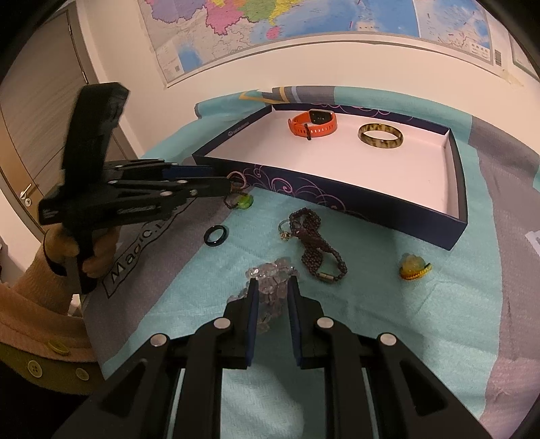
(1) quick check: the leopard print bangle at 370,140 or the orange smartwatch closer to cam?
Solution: leopard print bangle
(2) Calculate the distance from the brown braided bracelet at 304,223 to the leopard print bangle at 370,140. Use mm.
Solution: 150
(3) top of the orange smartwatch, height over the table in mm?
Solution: 23
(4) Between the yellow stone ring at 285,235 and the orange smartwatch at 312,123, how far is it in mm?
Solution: 223
